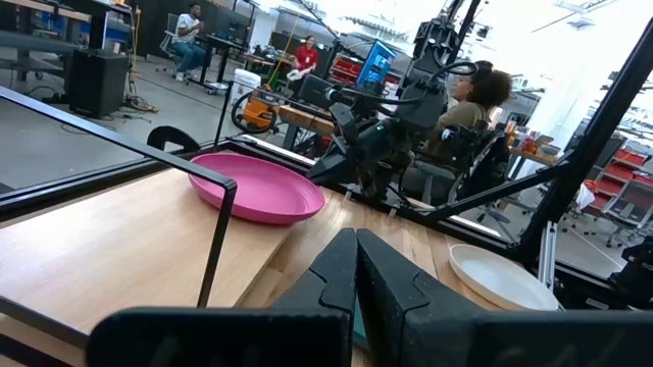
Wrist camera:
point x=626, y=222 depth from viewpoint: 17.6 feet
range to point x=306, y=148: 7.9 feet
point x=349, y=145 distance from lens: 1.6 feet
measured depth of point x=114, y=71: 10.6 feet
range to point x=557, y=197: 2.3 feet
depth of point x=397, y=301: 0.2 feet
